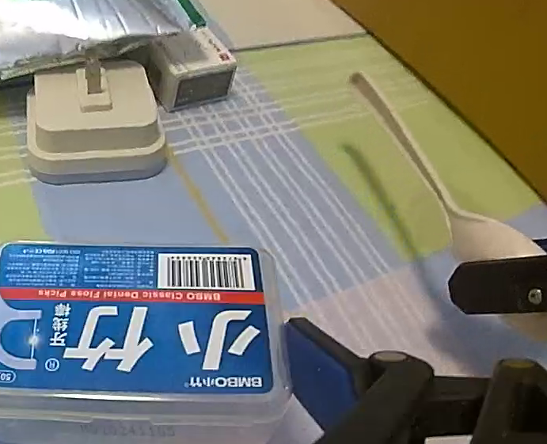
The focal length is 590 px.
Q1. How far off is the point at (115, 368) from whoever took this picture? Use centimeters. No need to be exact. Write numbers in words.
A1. thirteen centimetres

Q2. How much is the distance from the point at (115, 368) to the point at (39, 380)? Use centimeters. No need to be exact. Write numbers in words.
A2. two centimetres

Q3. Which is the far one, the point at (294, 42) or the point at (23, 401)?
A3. the point at (294, 42)

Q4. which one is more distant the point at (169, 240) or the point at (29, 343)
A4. the point at (169, 240)

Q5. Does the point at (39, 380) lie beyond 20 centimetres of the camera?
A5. no

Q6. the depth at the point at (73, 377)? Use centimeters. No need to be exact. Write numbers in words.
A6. thirteen centimetres

